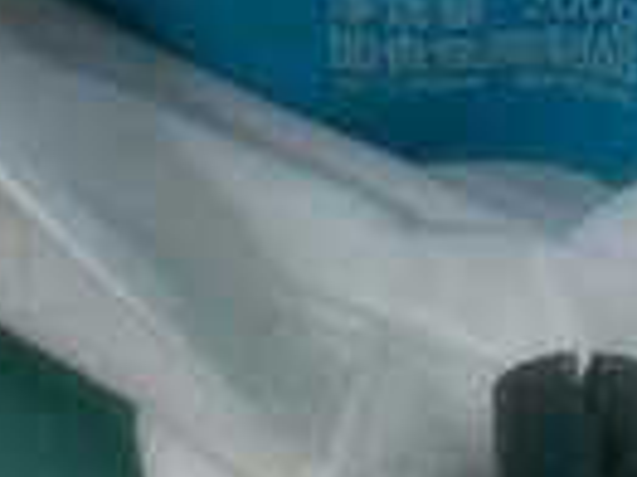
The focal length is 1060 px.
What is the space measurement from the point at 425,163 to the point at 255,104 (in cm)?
2.3

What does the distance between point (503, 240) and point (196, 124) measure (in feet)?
0.12

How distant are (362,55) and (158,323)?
0.04 m

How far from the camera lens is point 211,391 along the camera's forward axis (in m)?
0.10

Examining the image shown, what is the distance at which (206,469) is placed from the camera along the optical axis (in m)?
0.11

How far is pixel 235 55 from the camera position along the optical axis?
4.85 inches

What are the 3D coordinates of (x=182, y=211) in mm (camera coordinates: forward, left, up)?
(117, 14, 2)

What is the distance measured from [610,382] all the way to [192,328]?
0.04 m

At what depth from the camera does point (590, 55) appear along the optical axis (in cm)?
13.1

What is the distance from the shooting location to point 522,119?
0.414 ft

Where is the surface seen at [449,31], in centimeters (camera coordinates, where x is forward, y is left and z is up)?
(13.0, -1.6, 2.5)

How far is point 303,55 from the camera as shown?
122 millimetres

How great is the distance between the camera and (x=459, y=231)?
0.12 m

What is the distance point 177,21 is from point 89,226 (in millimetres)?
29

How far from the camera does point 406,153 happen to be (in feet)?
0.45

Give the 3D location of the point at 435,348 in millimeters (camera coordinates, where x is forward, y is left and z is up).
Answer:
(115, -13, -12)

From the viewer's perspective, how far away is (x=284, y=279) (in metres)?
0.12
